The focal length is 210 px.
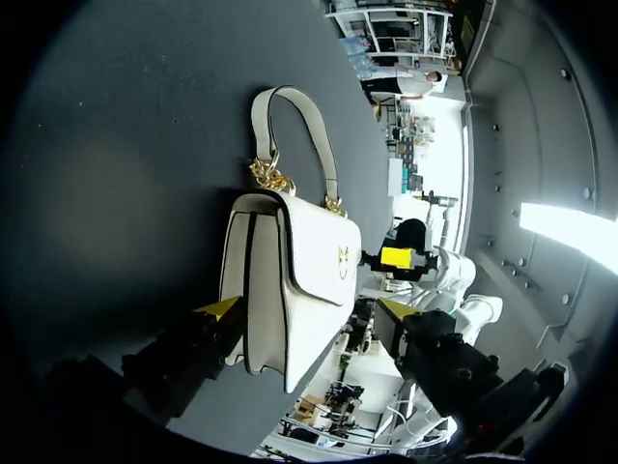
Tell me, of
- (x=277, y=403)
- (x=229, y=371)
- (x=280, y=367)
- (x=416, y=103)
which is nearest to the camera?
(x=280, y=367)

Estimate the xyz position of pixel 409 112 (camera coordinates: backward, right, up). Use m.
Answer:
(-4.560, 2.845, 3.303)

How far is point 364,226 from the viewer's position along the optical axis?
61.9 centimetres

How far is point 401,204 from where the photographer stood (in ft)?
17.402

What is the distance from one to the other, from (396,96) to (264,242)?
589.4 cm

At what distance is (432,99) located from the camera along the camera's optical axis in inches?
153.67

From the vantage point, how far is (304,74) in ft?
0.614

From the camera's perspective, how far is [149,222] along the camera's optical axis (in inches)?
3.11

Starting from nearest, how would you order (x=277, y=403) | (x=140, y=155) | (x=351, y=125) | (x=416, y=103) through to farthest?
(x=140, y=155), (x=277, y=403), (x=351, y=125), (x=416, y=103)

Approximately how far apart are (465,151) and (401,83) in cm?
292.6

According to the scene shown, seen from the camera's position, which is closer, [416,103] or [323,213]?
[323,213]

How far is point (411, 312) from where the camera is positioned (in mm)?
83

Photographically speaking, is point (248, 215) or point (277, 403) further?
point (277, 403)

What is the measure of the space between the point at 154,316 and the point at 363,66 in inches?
150.05

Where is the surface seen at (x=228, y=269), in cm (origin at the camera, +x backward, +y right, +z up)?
(-12.4, -5.2, -2.5)

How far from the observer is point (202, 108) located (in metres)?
0.094

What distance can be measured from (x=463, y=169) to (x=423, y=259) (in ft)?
20.675

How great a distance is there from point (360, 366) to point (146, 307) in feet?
20.108

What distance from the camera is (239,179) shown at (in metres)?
0.136

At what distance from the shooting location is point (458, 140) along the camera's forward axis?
4.374 metres

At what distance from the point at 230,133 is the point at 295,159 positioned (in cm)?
9.2

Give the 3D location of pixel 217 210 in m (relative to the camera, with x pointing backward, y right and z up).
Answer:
(-0.122, -0.059, 0.013)

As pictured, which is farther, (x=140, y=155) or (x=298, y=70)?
(x=298, y=70)
